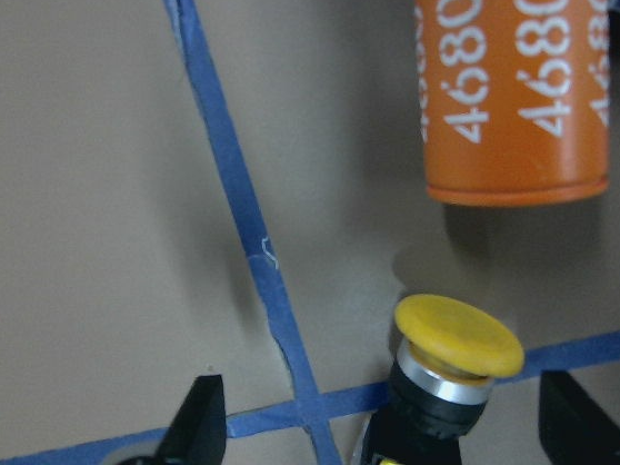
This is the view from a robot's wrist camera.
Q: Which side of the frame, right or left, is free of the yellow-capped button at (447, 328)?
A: Left.
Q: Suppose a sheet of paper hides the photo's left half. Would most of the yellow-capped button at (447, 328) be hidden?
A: No.
